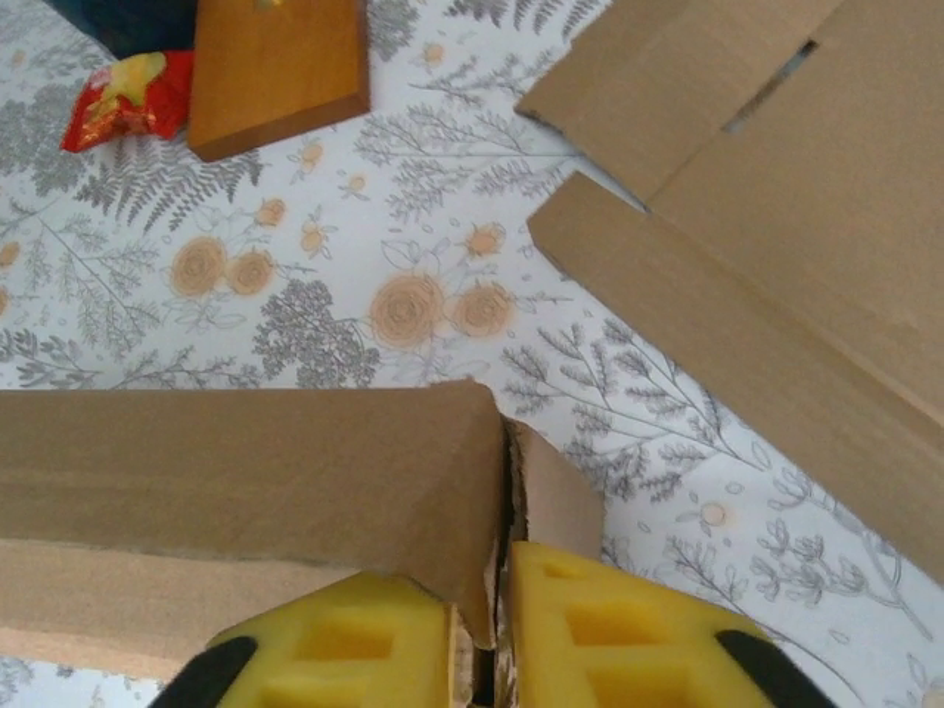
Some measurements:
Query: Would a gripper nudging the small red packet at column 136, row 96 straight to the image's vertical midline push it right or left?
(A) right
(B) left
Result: A
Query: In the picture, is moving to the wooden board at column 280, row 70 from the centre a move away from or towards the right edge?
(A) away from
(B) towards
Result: A
